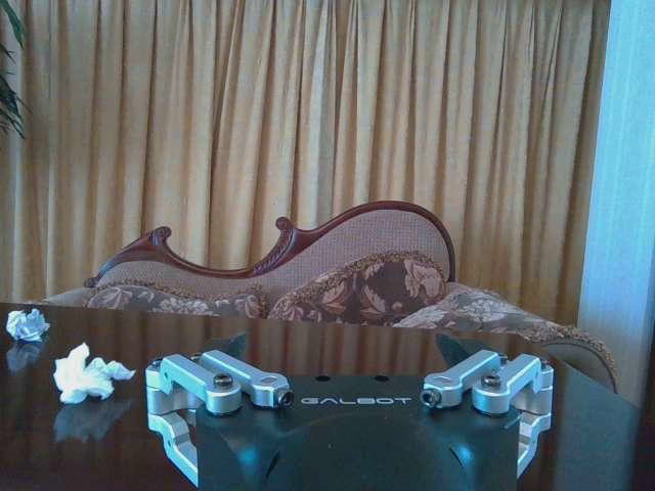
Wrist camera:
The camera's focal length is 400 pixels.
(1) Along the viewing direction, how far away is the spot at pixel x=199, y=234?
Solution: 2357 millimeters
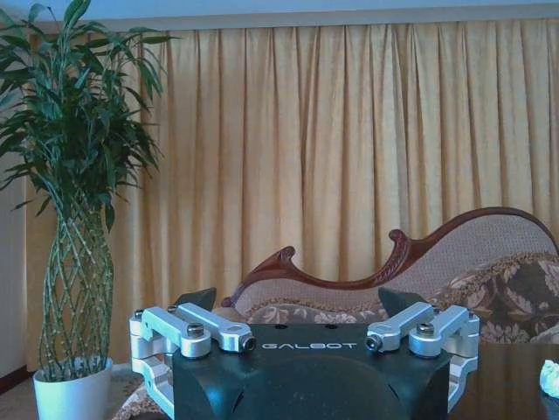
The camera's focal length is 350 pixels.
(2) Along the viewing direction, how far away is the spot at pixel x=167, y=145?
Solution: 2341 millimeters
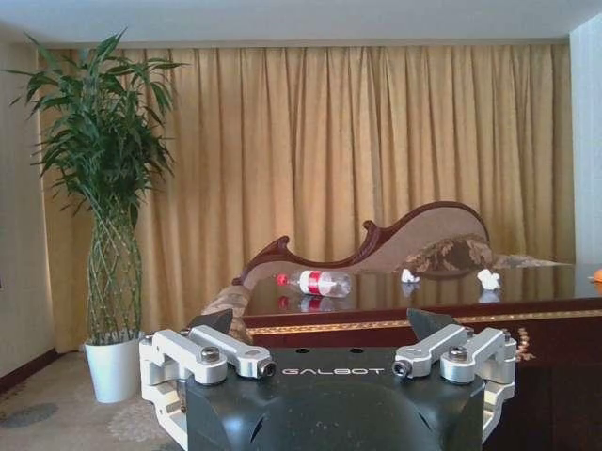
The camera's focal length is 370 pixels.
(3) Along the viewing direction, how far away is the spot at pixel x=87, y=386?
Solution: 2325 millimeters
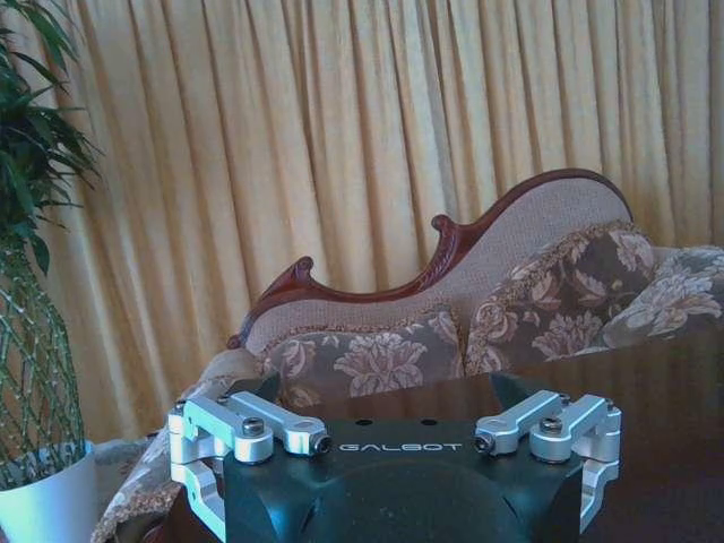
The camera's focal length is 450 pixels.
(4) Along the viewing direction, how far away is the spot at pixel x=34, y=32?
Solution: 1964 millimeters
